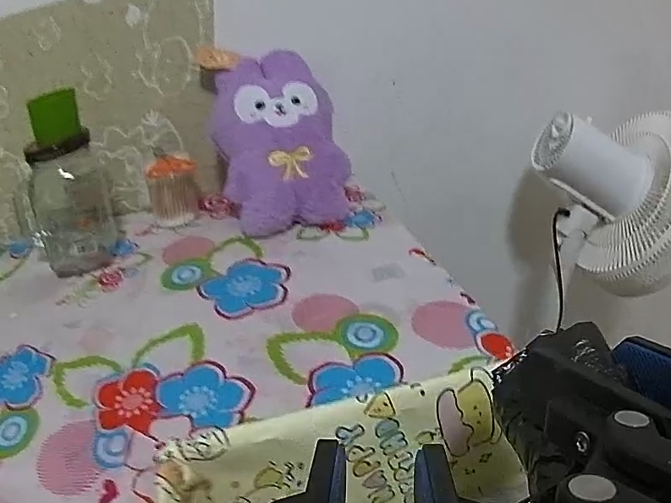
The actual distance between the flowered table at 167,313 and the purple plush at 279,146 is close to 20.7cm.
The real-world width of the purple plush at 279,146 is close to 12.1cm.
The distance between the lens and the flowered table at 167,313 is 41.8cm.
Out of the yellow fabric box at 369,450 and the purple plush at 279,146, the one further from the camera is the purple plush.
